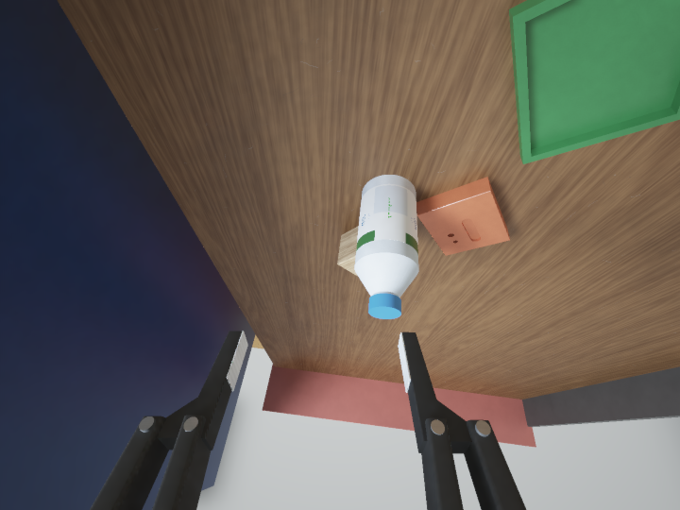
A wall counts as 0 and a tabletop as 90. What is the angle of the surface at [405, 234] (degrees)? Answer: 0°
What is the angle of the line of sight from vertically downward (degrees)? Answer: 57°
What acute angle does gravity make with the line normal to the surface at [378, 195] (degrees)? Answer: 90°
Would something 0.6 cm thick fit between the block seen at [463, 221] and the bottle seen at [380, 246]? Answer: no
